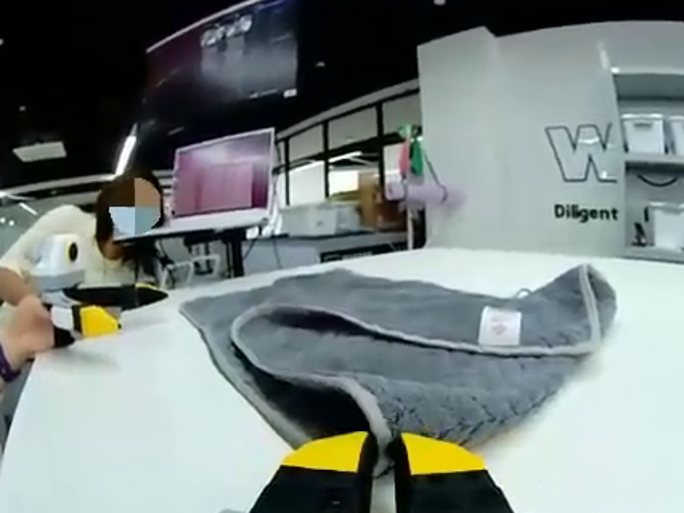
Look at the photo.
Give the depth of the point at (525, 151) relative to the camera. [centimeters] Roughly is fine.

about 240 centimeters

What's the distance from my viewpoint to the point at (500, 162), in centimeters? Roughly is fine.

about 248 centimeters

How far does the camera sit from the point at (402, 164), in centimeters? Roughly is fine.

about 263 centimeters

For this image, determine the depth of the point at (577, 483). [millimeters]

about 97 millimeters

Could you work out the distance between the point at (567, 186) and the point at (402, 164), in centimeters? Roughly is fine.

about 134 centimeters

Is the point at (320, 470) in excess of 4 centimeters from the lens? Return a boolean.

true

